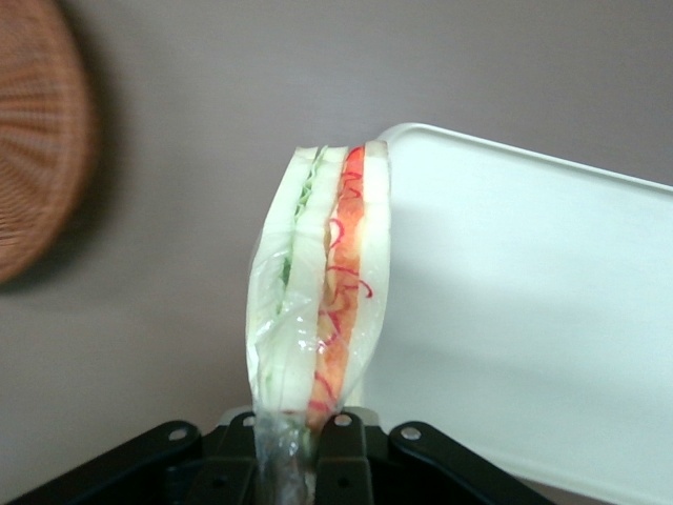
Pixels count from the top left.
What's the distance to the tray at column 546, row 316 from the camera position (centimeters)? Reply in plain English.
33.7 cm.

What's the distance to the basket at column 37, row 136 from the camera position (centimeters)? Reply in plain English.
33.9 cm.

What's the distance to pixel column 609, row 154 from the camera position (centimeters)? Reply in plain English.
31.2 cm.

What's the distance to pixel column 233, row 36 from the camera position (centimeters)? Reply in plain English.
32.6 cm.

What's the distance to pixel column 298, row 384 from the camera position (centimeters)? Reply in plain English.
11.7 cm.

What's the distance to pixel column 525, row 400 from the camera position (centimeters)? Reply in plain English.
35.0 cm.

